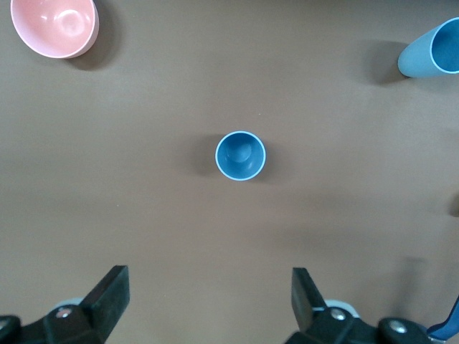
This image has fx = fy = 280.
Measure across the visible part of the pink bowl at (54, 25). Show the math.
True size ≈ 13.0 cm
Opposite edges: (15, 29), (98, 29)
Apparent size = 98 - 15 = 83 px
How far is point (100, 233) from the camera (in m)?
0.576
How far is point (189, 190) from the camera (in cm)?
55.7
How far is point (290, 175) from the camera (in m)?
0.550
